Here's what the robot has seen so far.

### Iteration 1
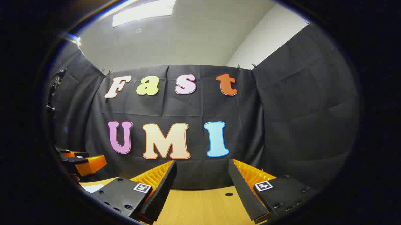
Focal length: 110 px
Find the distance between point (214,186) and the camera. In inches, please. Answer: Roughly 23.9 inches from the viewpoint.
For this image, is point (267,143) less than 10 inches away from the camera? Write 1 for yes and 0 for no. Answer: 0
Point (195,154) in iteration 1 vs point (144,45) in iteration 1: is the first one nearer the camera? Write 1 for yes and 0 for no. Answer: 1

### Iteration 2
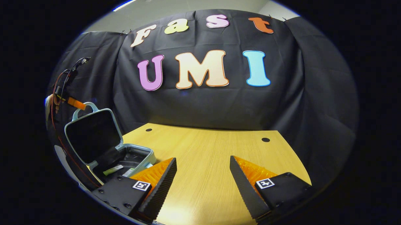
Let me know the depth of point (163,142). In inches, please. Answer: It's 23.3 inches away.
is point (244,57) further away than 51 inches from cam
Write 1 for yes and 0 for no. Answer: 0
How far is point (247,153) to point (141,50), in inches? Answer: Just about 48.3 inches.
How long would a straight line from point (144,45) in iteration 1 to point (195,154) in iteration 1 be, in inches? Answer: roughly 103.3 inches
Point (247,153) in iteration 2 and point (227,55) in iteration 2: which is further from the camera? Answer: Probably point (227,55) in iteration 2.
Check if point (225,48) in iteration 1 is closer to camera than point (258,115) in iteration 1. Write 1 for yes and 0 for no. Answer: 0
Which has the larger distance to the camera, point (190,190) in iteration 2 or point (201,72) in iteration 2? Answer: Point (201,72) in iteration 2 is more distant.
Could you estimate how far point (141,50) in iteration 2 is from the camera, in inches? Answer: About 27.6 inches from the camera.
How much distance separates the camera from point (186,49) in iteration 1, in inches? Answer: The camera is 78.6 inches from point (186,49) in iteration 1.
